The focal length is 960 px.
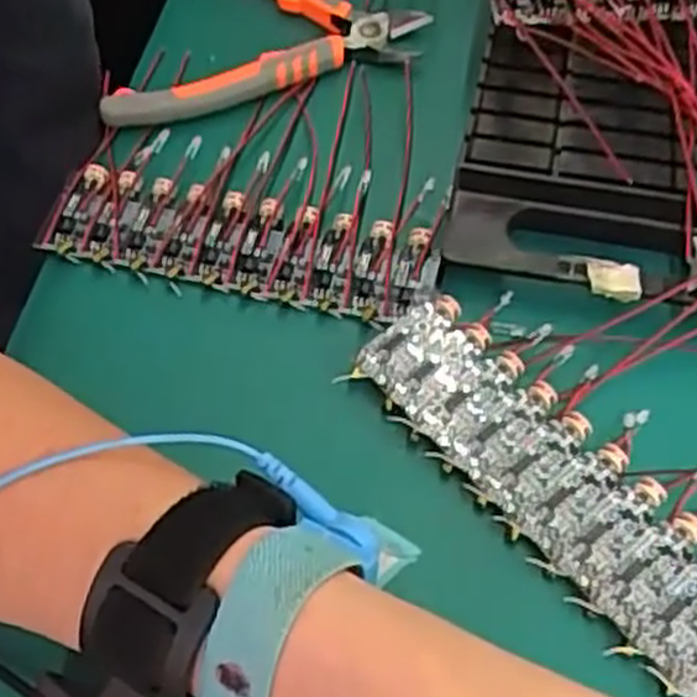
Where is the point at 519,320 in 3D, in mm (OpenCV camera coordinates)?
(64, -11, 369)

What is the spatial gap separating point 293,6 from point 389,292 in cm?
18.3

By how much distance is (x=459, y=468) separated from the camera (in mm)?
334

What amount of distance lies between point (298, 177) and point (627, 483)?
0.180m

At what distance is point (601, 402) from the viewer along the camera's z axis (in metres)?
0.350

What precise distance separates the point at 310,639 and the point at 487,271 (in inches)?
7.50

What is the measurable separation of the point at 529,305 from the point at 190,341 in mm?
130

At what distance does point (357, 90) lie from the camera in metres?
0.443

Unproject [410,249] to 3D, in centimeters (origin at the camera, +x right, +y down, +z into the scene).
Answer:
(2.4, -4.0, 38.5)

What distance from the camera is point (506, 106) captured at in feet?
1.424

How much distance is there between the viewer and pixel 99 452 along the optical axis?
0.858 ft

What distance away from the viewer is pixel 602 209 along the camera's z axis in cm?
37.5

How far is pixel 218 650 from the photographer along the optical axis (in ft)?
0.741

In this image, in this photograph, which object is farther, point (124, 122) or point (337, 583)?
point (124, 122)

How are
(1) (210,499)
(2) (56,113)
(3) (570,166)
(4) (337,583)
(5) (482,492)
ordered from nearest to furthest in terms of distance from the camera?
1. (4) (337,583)
2. (1) (210,499)
3. (5) (482,492)
4. (3) (570,166)
5. (2) (56,113)

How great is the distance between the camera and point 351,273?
381 mm

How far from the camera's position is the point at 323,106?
0.442 m

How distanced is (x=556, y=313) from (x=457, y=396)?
0.176 ft

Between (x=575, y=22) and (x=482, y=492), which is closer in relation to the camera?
(x=482, y=492)

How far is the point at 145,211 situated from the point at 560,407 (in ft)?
0.608

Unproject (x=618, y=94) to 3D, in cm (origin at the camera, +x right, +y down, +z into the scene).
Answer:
(11.9, -11.4, 43.3)

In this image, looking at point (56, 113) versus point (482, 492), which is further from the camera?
point (56, 113)

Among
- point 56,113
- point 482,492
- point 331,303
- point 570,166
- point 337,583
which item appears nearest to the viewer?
point 337,583
